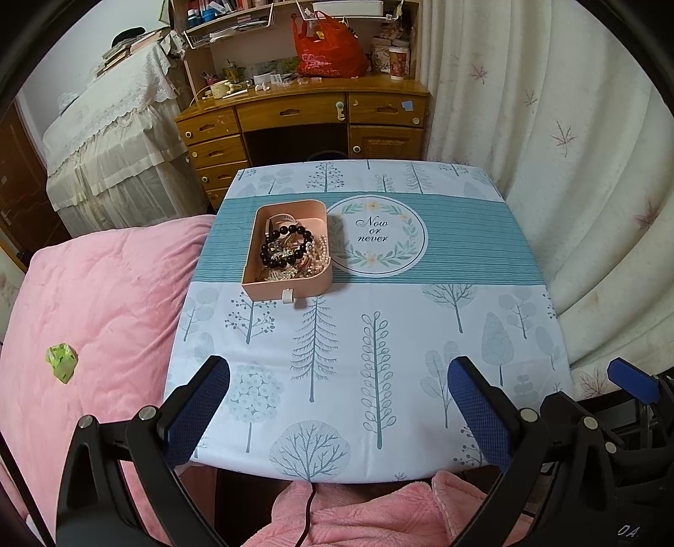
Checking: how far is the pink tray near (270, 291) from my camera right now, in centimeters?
Depth: 37.5 cm.
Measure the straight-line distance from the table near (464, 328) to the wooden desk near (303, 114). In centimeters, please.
About 104.6 cm.
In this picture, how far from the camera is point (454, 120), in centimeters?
Somewhere near 64.2 cm.
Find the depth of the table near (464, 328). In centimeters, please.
Its depth is about 35.0 cm.
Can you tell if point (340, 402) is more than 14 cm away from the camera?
Yes
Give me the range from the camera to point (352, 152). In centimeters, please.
Around 109.3 cm.
